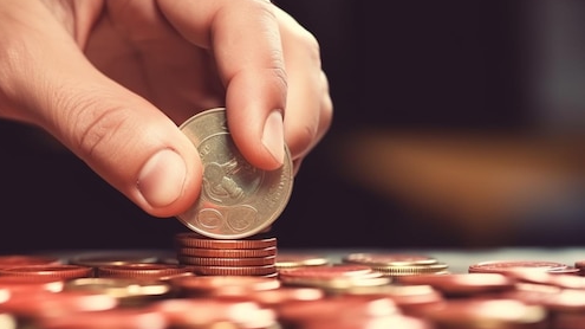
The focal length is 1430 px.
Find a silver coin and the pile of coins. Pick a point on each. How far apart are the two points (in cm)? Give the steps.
Silver coin: at (232, 184), depth ≈ 33.2 cm
Pile of coins: at (227, 256), depth ≈ 32.8 cm
Difference in the image plane ≈ 1.7 cm
Depth difference = 33.2 − 32.8 = 0.4 cm
Distance = √(difference in the image plane² + depth difference²) = √(1.7² + 0.4²) = 1.7 cm
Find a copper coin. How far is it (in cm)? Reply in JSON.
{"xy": [488, 324], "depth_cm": 25.0}
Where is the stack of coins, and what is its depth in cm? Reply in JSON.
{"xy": [397, 263], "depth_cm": 34.3}
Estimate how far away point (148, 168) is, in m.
0.301
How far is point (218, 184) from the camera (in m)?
0.332
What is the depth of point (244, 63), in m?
0.333
